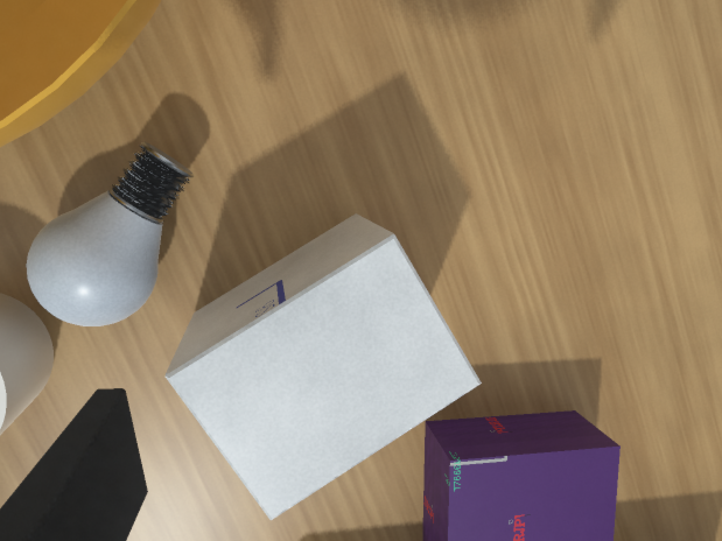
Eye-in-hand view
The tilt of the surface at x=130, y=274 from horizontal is 45°.
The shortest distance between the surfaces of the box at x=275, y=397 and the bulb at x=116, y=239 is 0.014 m.
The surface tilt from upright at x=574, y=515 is 90°.
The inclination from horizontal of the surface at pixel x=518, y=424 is 90°.
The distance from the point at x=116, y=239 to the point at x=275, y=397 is 0.062 m.
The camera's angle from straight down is 13°.
